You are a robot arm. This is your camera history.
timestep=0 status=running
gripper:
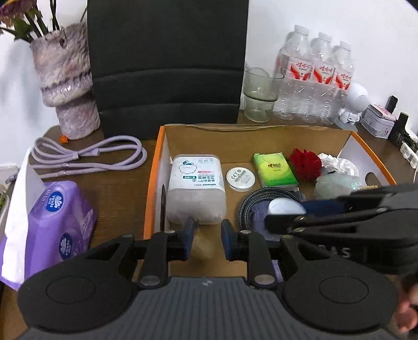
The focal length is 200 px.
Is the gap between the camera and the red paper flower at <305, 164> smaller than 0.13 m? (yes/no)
no
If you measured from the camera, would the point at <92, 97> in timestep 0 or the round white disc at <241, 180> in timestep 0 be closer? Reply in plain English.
Checking the point at <92, 97> in timestep 0 against the round white disc at <241, 180> in timestep 0, the one with less depth is the round white disc at <241, 180> in timestep 0.
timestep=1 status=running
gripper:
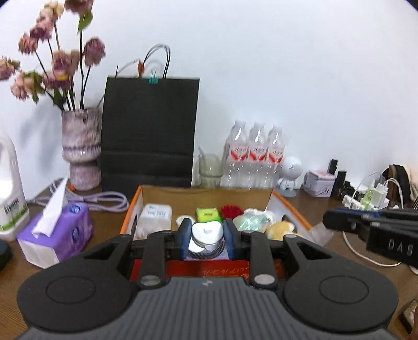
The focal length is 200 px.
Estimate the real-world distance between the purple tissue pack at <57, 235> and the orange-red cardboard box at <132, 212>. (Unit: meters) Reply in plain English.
A straight line from the purple tissue pack at <57, 235> to the orange-red cardboard box at <132, 212> would be 0.145 m long.
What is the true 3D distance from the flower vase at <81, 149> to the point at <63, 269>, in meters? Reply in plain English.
The flower vase at <81, 149> and the point at <63, 269> are 0.513 m apart.
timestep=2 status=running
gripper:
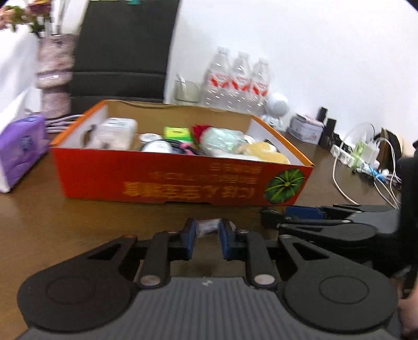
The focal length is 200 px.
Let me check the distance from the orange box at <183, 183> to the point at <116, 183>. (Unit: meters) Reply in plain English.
The orange box at <183, 183> and the point at <116, 183> are 0.075 m apart.
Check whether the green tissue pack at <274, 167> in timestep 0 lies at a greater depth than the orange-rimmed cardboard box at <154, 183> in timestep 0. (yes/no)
yes
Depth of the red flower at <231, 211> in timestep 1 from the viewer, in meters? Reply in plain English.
Seen from the camera, the red flower at <231, 211> in timestep 1 lies at a depth of 0.441 m.
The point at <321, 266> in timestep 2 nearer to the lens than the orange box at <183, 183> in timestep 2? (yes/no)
yes
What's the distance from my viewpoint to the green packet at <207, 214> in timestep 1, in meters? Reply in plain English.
The green packet at <207, 214> in timestep 1 lies at roughly 0.436 m from the camera.
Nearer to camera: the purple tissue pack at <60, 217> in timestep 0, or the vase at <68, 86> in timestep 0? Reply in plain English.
Depth-wise, of the purple tissue pack at <60, 217> in timestep 0 and the vase at <68, 86> in timestep 0, the nearer is the purple tissue pack.
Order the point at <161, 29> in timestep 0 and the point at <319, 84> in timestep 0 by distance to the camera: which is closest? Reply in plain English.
Comparing how far the point at <161, 29> in timestep 0 and the point at <319, 84> in timestep 0 are from the camera, the nearer is the point at <161, 29> in timestep 0.
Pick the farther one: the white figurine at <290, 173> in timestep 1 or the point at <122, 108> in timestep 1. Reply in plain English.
Of the white figurine at <290, 173> in timestep 1 and the point at <122, 108> in timestep 1, the one farther from the camera is the white figurine at <290, 173> in timestep 1.
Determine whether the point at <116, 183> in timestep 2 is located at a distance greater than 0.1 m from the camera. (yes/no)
yes
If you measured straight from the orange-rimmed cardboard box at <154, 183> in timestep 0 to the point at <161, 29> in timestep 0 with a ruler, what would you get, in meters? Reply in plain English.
Going straight from the orange-rimmed cardboard box at <154, 183> in timestep 0 to the point at <161, 29> in timestep 0 covers 0.230 m.
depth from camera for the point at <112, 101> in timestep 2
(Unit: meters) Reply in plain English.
From where the picture was taken, the point at <112, 101> in timestep 2 is about 0.344 m away.
